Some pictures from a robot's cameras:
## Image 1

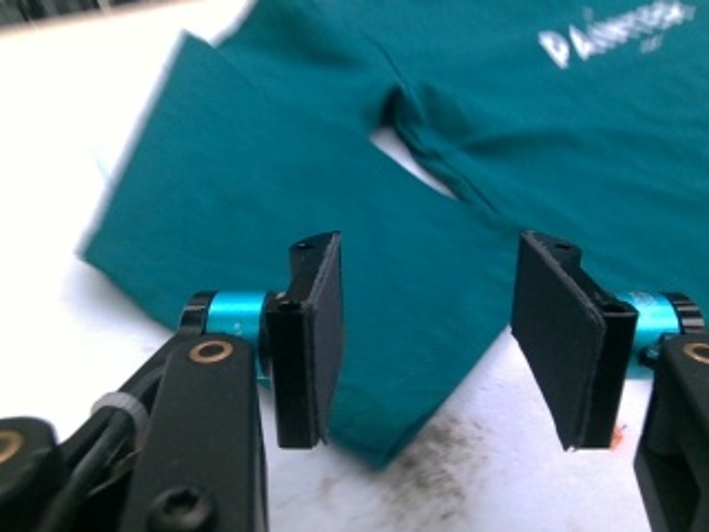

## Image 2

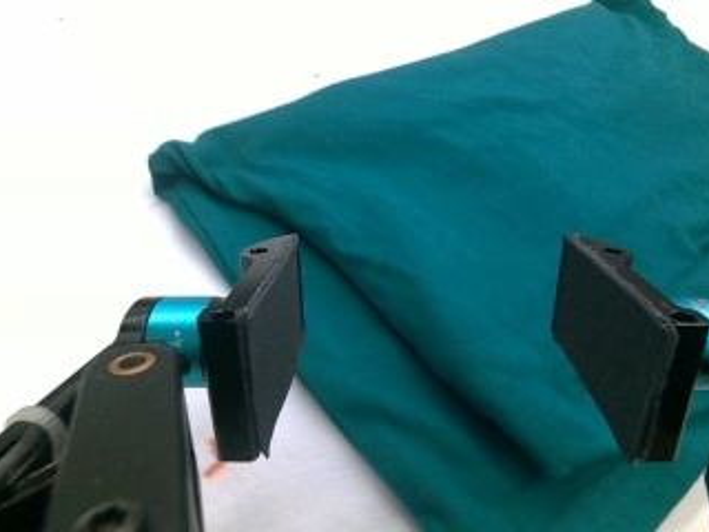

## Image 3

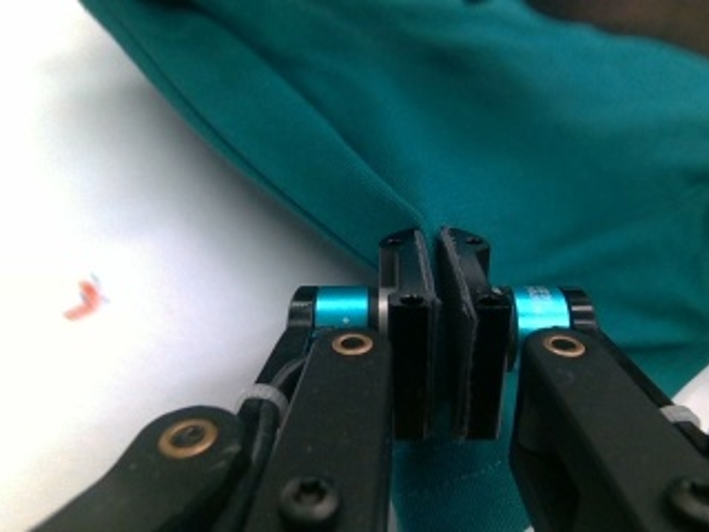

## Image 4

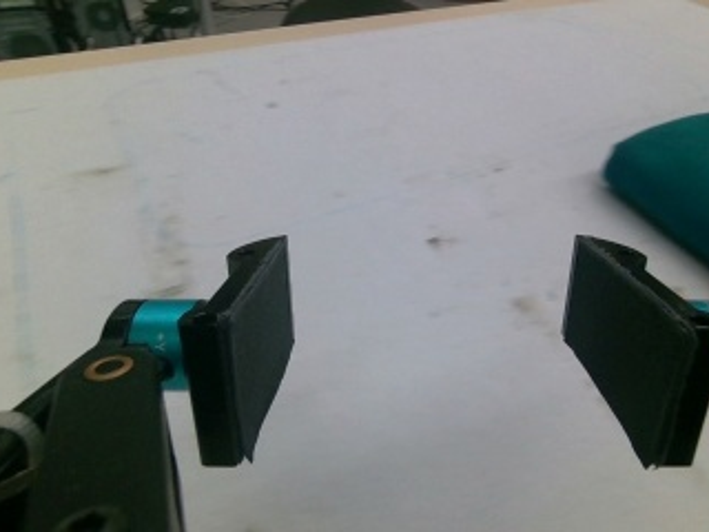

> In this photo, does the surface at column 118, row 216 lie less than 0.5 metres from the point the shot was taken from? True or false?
true
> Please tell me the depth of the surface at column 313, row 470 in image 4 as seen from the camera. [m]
0.15
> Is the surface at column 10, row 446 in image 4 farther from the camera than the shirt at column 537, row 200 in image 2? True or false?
false
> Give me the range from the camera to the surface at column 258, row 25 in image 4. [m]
2.00
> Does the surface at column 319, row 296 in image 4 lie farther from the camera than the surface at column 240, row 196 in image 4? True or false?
false
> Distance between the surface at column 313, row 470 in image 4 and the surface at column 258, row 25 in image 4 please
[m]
2.16
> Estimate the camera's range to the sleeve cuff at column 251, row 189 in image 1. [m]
0.20
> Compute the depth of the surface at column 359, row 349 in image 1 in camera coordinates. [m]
0.15
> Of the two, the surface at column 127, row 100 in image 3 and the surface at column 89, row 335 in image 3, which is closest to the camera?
surface at column 89, row 335 in image 3
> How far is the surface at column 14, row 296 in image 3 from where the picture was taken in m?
0.13
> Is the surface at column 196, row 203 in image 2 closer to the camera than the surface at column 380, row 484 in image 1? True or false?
false
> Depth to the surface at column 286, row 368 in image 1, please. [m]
0.08
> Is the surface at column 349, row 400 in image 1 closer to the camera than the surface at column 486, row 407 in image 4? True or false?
true
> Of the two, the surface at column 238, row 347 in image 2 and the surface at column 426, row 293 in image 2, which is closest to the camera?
surface at column 238, row 347 in image 2
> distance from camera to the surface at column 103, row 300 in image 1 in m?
0.17
